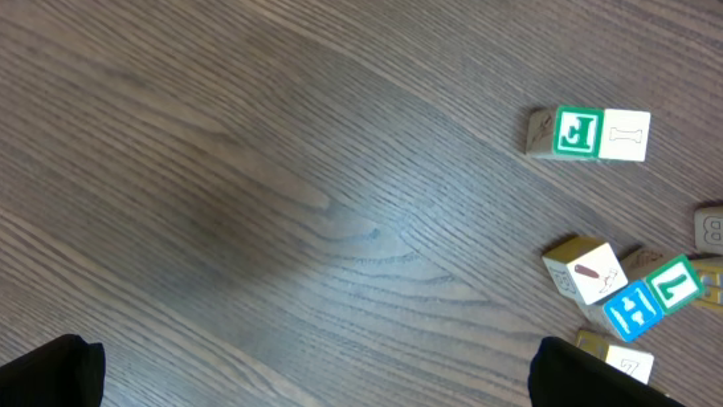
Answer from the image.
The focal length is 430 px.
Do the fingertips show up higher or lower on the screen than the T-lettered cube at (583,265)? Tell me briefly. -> The fingertips are lower in the image.
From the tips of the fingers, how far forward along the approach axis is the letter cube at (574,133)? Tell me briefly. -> About 0.187m.
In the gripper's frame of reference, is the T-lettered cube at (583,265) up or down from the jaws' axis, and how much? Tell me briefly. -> Move the gripper 0.079m down.
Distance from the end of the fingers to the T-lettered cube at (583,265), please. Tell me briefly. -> approx 0.250m
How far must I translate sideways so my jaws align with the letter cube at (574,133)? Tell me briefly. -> 0.168m to the right, more or less.
